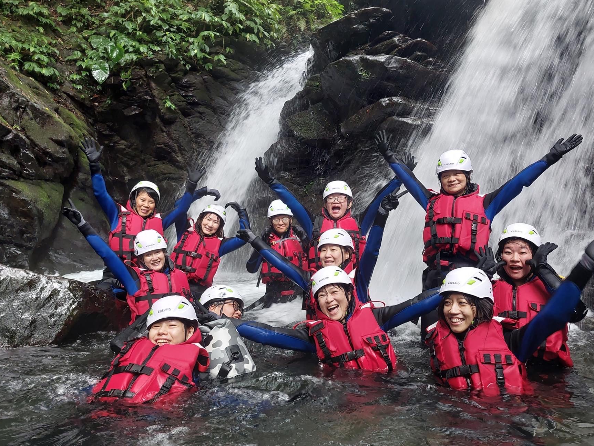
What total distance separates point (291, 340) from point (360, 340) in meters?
0.75

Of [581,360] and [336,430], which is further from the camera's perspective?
[581,360]

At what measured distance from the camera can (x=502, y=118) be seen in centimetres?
938

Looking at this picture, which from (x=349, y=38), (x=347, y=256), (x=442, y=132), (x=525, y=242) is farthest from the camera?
(x=349, y=38)

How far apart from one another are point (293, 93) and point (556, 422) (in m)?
12.3

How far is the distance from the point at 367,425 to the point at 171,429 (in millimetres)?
1352

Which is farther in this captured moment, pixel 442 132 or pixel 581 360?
pixel 442 132

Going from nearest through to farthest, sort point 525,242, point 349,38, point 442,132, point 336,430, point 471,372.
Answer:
point 336,430 < point 471,372 < point 525,242 < point 442,132 < point 349,38

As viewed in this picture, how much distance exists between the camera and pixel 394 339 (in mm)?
5792

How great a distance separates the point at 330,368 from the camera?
14.2ft

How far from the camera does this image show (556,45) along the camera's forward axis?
969 centimetres

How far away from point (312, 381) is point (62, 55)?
13.6m

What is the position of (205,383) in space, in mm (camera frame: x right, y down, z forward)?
(-829, 1461, 4030)

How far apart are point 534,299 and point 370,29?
389 inches

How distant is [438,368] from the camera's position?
3877 mm

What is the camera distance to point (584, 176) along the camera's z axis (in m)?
7.33

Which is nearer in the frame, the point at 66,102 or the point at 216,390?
the point at 216,390

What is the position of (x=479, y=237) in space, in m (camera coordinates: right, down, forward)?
(2.05, 0.17, 4.93)

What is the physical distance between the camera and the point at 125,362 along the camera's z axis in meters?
3.77

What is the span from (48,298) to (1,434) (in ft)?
10.2

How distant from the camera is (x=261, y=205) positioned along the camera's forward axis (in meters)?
11.6

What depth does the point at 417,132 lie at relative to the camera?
9847 mm

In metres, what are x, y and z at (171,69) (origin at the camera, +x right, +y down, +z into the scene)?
(-3.87, -4.73, 13.90)
